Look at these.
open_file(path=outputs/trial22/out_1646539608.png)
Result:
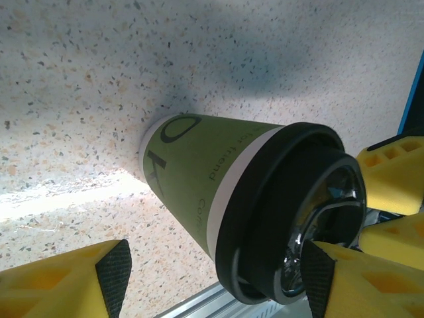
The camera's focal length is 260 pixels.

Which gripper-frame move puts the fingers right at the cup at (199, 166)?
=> 8 mm left / 14 mm up / 39 mm forward
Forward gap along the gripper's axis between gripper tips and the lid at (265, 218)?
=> 6 mm
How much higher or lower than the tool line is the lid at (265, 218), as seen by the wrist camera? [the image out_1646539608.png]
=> 12 mm up
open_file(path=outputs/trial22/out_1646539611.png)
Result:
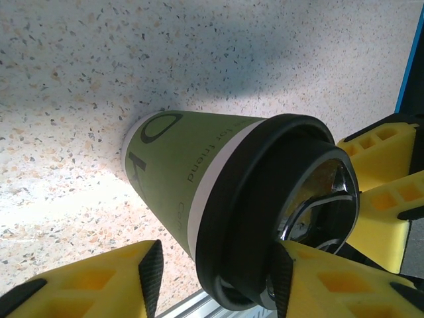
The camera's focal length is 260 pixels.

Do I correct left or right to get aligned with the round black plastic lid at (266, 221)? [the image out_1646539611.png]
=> right
